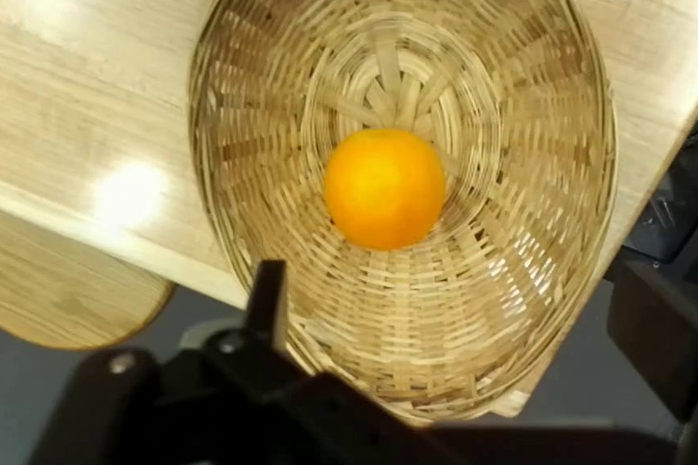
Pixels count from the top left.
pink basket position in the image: no pink basket in view
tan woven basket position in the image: [406, 312]
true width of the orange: 0.06 metres
